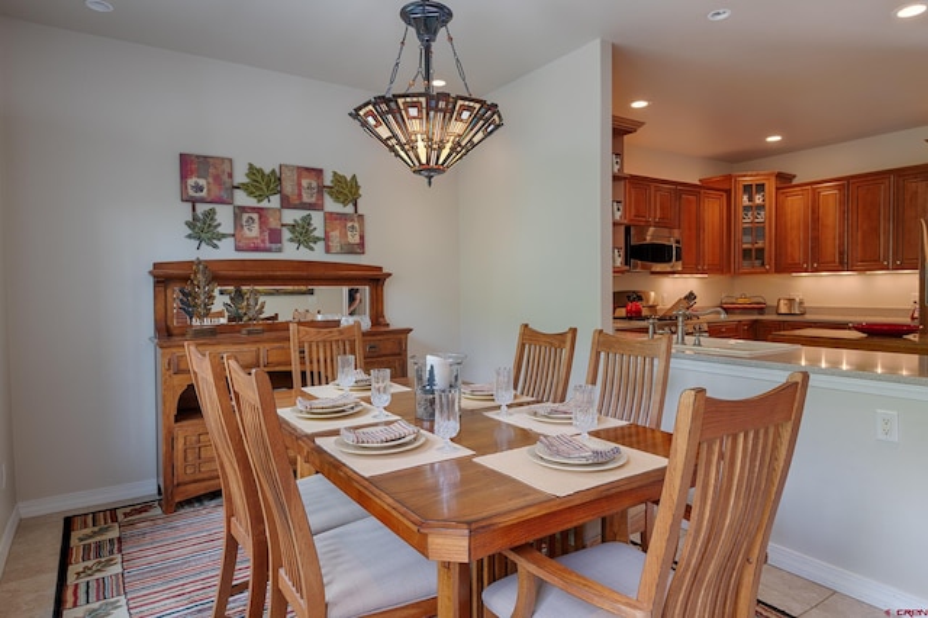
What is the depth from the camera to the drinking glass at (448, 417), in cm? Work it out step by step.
Edge pixels: (447, 389), (447, 446)
Actual size across the view ≈ 17.2 cm
Size in the image = 446 − 389 = 57 px
Focal length ≈ 550 px
Depth = focal length × actual size / size in the image = 550 × 17.2 / 57 = 166.0 cm
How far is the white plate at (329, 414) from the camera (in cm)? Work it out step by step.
Edge pixels: (293, 412), (365, 409)
Actual size across the view ≈ 27.9 cm
Size in the image = √((365 − 293)² + (412 − 409)²) = 72 px
Depth = focal length × actual size / size in the image = 550 × 27.9 / 72 = 213.1 cm
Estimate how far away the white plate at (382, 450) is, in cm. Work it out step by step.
Edge pixels: (334, 447), (425, 442)
Actual size across the view ≈ 27.8 cm
Size in the image = √((425 − 334)² + (447 − 442)²) = 91 px
Depth = focal length × actual size / size in the image = 550 × 27.8 / 91 = 168.0 cm
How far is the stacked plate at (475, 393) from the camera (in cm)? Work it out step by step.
Edge pixels: (461, 391), (494, 393)
Actual size across the view ≈ 14.9 cm
Size in the image = √((494 − 461)² + (393 − 391)²) = 33 px
Depth = focal length × actual size / size in the image = 550 × 14.9 / 33 = 248.3 cm
